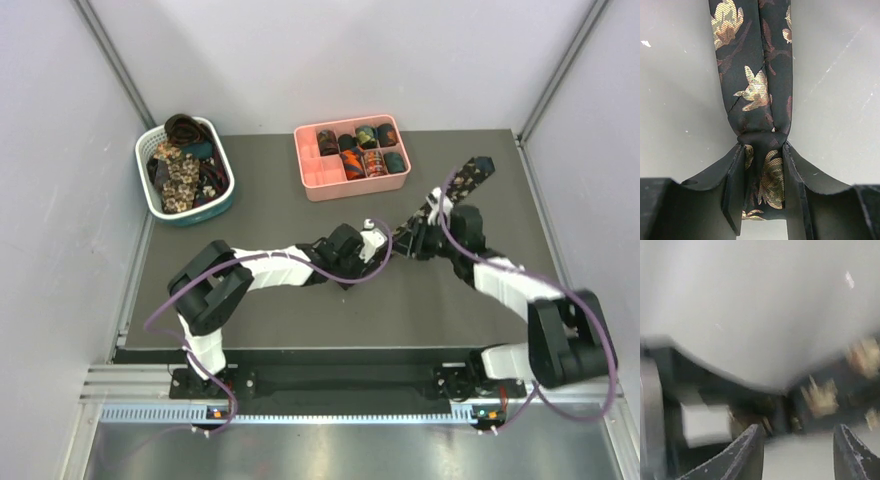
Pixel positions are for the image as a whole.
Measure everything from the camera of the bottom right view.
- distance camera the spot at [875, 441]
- 0.215 metres.
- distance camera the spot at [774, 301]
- 0.304 metres.
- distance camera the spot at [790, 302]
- 0.289 metres.
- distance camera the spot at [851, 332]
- 0.241 metres.
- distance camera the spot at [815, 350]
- 0.263 metres.
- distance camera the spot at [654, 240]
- 0.490 metres.
